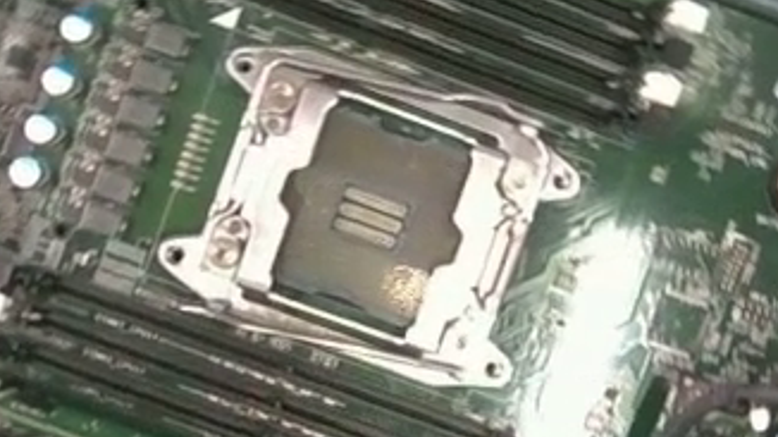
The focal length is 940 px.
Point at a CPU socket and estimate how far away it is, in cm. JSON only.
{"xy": [368, 223], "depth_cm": 25.9}
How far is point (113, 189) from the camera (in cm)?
25.4
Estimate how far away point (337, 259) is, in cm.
25.9
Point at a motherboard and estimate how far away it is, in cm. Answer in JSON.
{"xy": [278, 199], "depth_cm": 25.5}
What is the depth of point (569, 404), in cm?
26.4
